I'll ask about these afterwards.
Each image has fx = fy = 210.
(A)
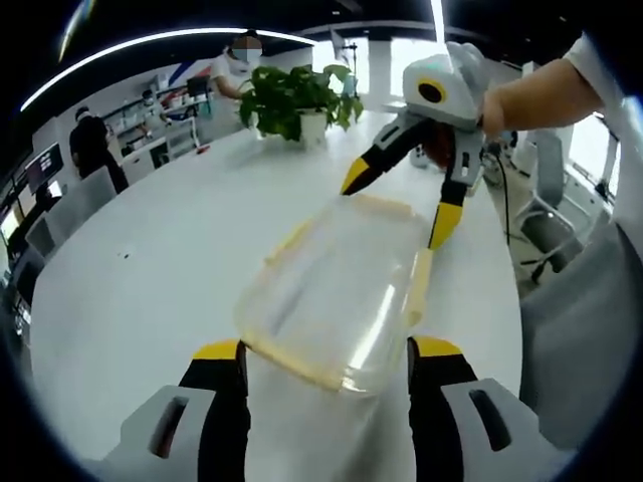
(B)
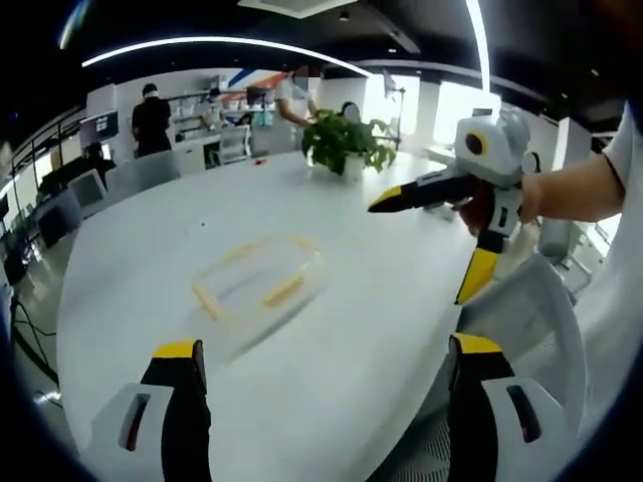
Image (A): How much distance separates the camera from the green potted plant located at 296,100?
approximately 19.1in
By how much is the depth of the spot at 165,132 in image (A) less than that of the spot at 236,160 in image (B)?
35.0in
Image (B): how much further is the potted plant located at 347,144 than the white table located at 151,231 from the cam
approximately 10.4in
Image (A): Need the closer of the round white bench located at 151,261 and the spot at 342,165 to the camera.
the round white bench located at 151,261
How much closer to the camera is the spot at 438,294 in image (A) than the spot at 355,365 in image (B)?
1.2in
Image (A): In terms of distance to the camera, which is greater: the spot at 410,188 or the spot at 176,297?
the spot at 410,188
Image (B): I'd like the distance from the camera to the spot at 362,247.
approximately 18.1in
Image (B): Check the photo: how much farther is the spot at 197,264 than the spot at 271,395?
approximately 6.9in
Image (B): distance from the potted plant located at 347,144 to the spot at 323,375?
approximately 28.2in
